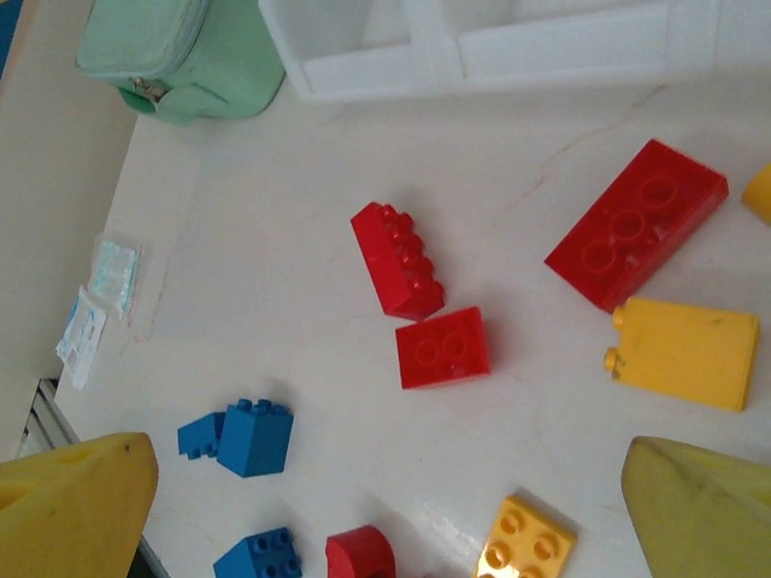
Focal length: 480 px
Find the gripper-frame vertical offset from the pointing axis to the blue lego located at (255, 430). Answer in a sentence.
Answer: Move the gripper 5.5in down.
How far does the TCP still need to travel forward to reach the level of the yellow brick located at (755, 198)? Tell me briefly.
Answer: 3.9in or so.
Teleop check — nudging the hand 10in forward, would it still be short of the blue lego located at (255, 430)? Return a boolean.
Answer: False
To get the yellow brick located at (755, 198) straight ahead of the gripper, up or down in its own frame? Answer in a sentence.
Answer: Move the gripper up.
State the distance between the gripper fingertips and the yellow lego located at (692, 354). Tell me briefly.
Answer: 4.7in away.
